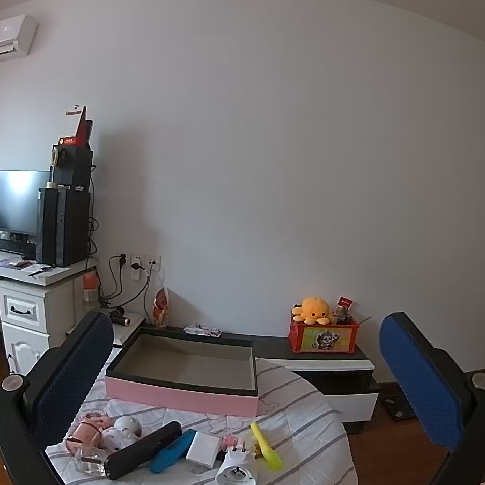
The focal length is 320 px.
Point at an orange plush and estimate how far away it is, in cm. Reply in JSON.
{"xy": [315, 309], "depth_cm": 148.0}
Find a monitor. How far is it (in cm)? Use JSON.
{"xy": [10, 193], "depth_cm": 146.3}
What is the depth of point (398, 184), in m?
1.683
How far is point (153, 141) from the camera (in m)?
1.644
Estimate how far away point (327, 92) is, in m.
1.665
